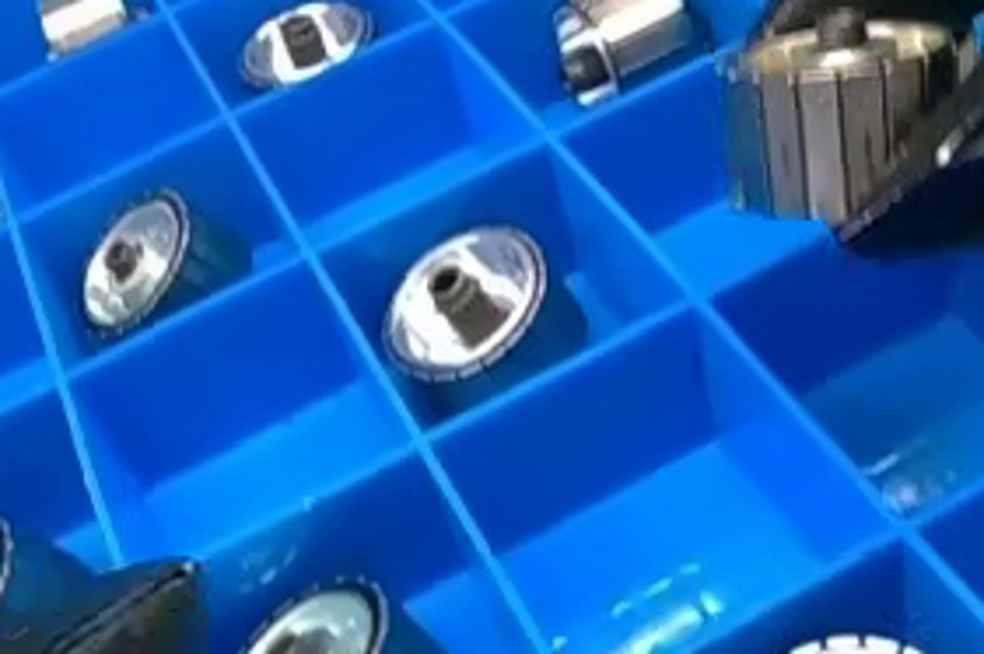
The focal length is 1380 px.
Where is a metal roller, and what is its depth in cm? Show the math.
Position in the image: (821, 106)
Endpoints: (824, 220), (855, 16)
Size in the image = √((855 − 824)² + (220 − 16)²) = 206 px
Real size ≈ 3.1 cm
Distance = focal length × real size / size in the image = 1380 × 3.1 / 206 = 20.8 cm
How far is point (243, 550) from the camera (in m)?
0.228
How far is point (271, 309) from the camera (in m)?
0.268
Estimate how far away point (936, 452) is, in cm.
24.3
